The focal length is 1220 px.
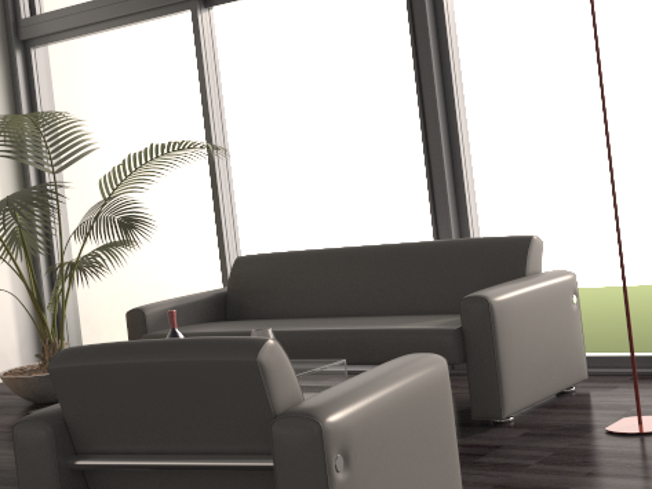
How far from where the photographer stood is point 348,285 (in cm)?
606

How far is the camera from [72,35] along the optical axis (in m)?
7.82

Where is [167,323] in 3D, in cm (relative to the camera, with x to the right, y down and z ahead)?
(-80, 40, 619)

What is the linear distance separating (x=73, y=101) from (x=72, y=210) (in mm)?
772

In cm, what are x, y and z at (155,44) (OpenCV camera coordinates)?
(-130, -152, 924)

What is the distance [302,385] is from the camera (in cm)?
502

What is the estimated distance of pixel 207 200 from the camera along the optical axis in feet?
31.5

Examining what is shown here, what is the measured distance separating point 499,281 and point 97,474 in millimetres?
2711

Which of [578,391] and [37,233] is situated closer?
[578,391]

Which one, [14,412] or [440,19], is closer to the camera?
[440,19]

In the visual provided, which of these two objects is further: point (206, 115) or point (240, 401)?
point (206, 115)

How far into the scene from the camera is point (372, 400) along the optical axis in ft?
10.1

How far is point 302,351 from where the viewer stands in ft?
17.8

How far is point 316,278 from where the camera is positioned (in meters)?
6.19

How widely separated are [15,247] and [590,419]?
4.28 metres

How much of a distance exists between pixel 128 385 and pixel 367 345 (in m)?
2.21

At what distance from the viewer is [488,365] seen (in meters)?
4.93

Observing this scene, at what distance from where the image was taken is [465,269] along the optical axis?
18.6ft

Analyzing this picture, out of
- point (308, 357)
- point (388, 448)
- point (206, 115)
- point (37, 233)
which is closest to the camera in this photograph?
point (388, 448)

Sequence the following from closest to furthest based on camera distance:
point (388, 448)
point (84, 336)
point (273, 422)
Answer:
point (273, 422) < point (388, 448) < point (84, 336)

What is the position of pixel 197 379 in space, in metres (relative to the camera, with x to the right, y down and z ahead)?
(-0.31, 0.33, 3.00)

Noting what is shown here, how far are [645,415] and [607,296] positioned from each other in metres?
3.98

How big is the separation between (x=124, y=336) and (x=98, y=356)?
19.0 ft
